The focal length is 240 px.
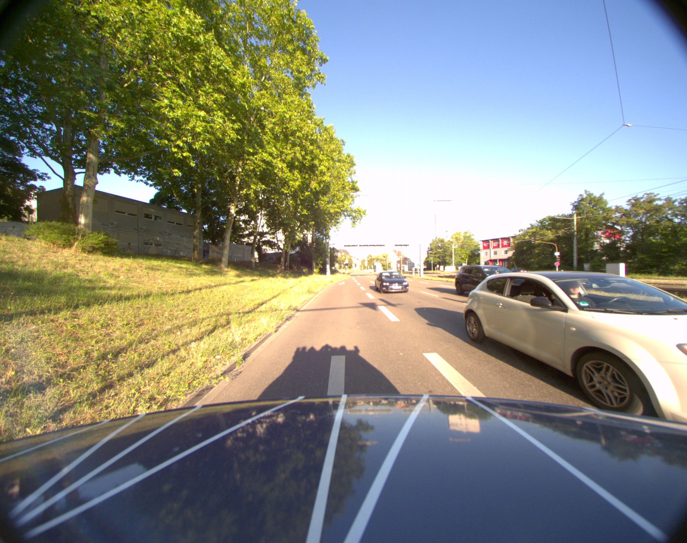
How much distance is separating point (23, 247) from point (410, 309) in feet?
48.7

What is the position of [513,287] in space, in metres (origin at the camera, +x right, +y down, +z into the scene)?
(2.89, 0.23, 4.14)

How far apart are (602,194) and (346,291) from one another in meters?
51.3

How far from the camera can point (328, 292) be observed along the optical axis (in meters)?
18.8

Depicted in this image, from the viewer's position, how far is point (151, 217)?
28.0m

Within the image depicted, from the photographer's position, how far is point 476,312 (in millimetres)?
4758

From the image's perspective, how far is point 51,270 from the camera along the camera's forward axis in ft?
25.4

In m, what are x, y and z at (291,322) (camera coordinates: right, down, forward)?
(-1.82, 1.65, 8.21)

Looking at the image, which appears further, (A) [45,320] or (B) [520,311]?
(A) [45,320]

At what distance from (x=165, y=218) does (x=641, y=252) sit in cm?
6509

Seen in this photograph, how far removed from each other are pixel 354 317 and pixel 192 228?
30349 mm

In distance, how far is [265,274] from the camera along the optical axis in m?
25.5

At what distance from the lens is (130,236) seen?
24347mm

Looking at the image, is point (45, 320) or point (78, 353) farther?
point (45, 320)

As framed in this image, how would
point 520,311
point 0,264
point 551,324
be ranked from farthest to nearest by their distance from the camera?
point 0,264 > point 520,311 > point 551,324

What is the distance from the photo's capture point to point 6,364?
11.4 ft

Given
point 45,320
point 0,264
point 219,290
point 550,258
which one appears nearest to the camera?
point 45,320

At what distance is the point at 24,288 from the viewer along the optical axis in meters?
5.97

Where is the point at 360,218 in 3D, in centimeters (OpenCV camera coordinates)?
(254, -931, 4031)

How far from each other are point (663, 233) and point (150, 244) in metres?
71.2

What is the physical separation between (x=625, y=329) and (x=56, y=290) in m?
11.3

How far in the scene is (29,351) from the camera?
3.87 m

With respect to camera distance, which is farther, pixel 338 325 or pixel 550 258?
pixel 550 258
